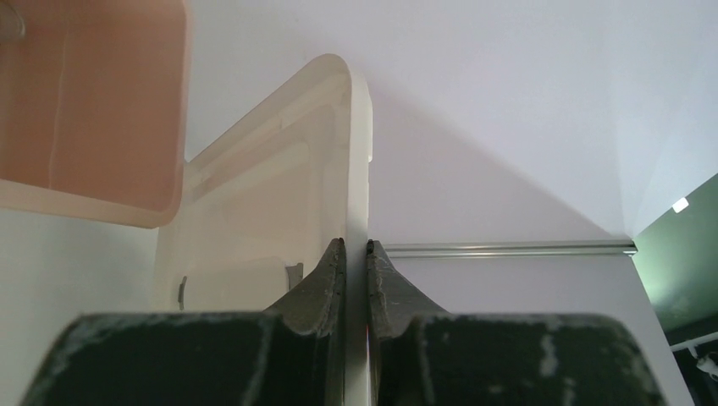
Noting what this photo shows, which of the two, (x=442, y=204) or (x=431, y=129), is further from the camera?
(x=442, y=204)

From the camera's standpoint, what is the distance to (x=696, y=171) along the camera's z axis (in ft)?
2.039

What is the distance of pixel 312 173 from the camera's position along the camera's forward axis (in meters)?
0.184

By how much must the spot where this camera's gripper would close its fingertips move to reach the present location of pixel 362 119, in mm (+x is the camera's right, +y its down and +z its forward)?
(2, -52, -4)

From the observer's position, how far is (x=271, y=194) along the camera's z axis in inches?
8.76

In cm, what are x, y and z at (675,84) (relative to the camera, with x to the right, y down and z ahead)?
(41.4, -15.9, 47.5)

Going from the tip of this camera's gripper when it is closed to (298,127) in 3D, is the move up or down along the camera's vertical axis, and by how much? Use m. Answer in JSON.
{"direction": "up", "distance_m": 0.060}

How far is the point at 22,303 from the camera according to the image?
31.1 cm

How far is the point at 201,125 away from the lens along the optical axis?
0.534 m

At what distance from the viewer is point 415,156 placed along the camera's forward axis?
1.991 ft

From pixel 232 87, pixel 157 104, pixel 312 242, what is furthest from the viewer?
pixel 232 87

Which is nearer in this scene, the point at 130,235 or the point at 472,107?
the point at 130,235

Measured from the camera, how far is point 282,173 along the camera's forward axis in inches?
8.37

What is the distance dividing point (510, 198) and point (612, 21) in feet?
1.186

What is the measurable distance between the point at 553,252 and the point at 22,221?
3.098ft

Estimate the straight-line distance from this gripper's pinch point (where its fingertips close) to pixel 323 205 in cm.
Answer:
3.2

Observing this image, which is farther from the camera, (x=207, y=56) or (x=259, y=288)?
(x=207, y=56)

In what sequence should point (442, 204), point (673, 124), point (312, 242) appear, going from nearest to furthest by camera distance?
1. point (312, 242)
2. point (673, 124)
3. point (442, 204)

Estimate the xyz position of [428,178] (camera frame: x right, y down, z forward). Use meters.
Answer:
(0.123, -0.048, 0.656)

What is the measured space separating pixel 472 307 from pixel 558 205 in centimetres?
29.0

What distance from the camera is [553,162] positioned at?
61.5cm

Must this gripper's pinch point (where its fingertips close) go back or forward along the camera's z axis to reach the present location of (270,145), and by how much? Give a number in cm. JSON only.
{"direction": "forward", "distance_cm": 7.4}

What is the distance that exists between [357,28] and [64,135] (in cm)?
30.3

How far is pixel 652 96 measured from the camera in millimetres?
491

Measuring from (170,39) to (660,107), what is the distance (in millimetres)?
620

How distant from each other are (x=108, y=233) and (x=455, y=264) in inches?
27.82

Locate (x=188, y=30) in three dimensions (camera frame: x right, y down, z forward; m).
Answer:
(-0.153, -0.154, 0.319)
